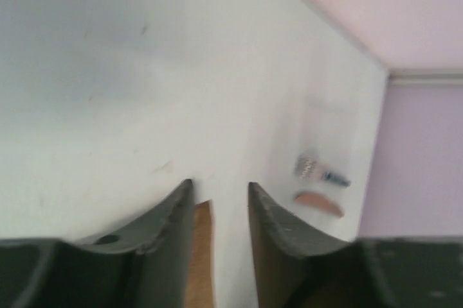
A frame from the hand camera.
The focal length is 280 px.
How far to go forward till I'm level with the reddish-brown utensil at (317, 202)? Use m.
0.131m
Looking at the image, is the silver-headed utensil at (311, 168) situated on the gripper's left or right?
right
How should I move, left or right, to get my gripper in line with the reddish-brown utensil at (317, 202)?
right
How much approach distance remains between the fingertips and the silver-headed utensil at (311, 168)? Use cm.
14.9cm
